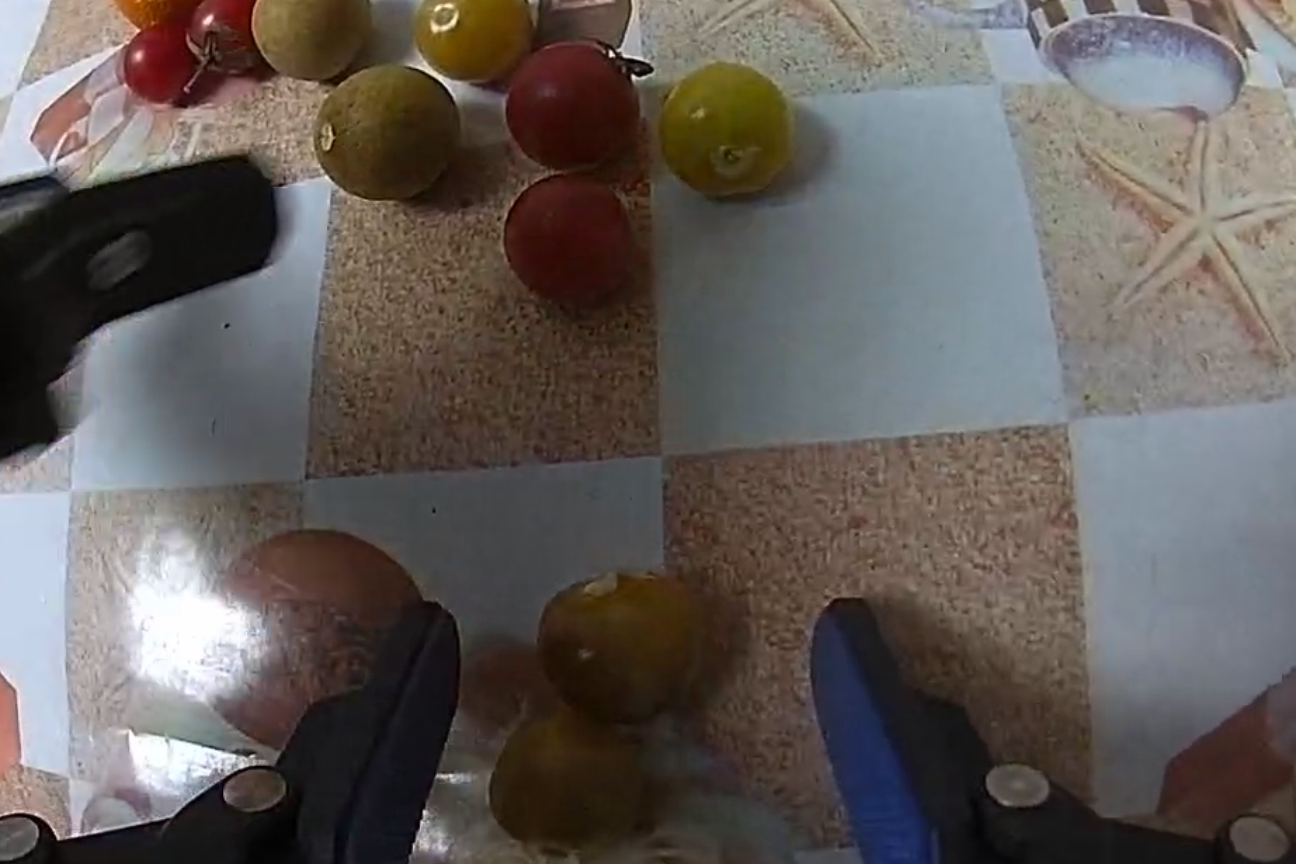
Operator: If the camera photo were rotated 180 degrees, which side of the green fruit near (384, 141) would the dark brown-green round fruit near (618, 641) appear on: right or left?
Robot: left
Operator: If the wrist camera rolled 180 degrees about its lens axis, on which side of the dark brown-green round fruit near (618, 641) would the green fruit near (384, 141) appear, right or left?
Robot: right
